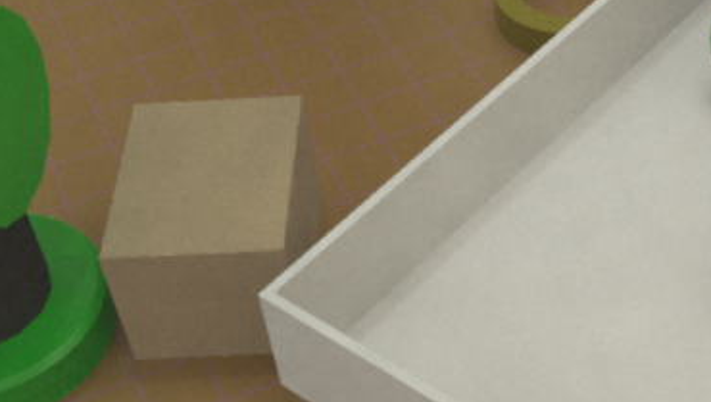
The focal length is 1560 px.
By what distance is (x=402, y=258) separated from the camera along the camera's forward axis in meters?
0.913

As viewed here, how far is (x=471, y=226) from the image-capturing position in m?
0.947

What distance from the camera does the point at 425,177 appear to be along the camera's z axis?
35.27 inches

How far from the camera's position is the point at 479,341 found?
881 mm

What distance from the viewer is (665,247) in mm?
914

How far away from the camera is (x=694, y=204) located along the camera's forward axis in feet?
3.071

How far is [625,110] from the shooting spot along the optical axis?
1.004 m
